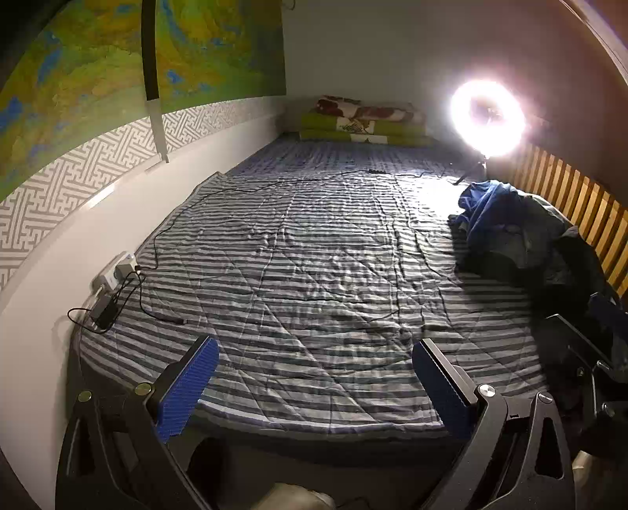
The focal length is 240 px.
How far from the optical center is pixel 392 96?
4.806ft

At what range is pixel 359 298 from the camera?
416 millimetres

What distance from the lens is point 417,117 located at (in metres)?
1.24

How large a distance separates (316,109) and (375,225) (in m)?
1.18

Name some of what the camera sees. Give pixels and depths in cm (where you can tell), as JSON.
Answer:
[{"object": "lit ring light", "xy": [489, 117]}, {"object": "blue garment", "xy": [486, 204], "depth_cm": 42.7}, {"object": "wall socket", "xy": [117, 270], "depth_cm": 46.6}, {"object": "black cable", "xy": [164, 231]}, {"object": "striped bed cover", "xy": [314, 266], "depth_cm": 48.6}]

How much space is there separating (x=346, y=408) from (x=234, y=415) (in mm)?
146

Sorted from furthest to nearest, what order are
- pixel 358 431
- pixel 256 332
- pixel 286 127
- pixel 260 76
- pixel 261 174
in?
pixel 286 127 → pixel 260 76 → pixel 261 174 → pixel 256 332 → pixel 358 431

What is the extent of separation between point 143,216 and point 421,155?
1.35 metres

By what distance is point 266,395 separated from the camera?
28.9cm

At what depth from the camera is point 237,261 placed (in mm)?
512

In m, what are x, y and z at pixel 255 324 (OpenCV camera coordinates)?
(-0.098, 0.097, 0.385)

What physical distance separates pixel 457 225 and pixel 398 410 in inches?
20.44

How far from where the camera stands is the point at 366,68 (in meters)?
1.35

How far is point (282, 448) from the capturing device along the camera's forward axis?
241 millimetres

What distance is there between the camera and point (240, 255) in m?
0.53

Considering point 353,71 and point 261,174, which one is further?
point 353,71

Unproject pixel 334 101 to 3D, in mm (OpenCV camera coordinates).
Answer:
(126, -1072, 1306)

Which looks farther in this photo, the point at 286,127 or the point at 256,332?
the point at 286,127
